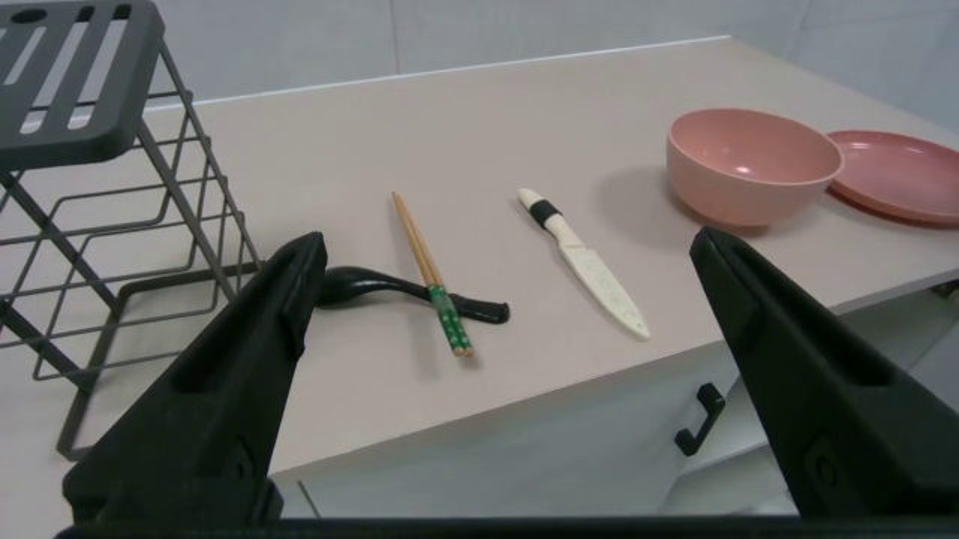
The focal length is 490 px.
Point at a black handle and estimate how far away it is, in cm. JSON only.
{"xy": [711, 399], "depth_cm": 44.7}
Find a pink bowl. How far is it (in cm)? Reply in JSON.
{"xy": [754, 163], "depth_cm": 50.5}
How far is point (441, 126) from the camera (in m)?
0.638
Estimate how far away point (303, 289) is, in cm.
10.9
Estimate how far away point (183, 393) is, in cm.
7.8
